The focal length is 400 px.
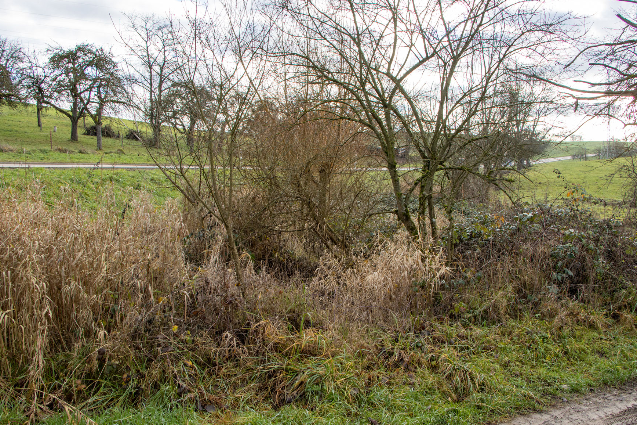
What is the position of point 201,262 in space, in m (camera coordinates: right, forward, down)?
(-1.92, 6.58, 0.82)

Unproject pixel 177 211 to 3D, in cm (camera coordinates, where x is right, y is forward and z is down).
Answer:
(-265, 753, -2)

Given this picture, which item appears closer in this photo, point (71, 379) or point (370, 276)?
point (71, 379)

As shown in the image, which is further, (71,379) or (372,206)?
(372,206)

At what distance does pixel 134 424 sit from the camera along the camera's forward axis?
10.2 feet

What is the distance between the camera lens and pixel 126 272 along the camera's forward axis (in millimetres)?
4348

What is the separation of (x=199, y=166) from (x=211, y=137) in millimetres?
685

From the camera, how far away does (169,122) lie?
5.91 m

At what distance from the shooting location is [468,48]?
5.76 m

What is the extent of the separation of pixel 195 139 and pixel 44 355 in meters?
3.33

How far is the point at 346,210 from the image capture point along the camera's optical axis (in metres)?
7.42

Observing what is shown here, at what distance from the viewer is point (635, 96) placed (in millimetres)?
5617

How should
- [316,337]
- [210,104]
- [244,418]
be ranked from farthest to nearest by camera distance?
[210,104], [316,337], [244,418]

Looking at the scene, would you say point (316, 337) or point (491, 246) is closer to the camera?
point (316, 337)

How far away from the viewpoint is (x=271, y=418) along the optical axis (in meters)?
3.23

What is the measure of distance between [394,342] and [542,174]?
7.44m

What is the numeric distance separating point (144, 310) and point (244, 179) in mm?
3608

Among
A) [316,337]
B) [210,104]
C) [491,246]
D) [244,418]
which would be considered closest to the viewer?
[244,418]

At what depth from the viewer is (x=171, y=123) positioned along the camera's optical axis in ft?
19.4

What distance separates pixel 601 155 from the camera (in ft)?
30.7

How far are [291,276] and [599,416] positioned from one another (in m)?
4.94

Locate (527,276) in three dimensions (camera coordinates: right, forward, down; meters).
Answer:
(3.09, 5.86, 0.94)

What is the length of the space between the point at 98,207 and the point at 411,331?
446cm
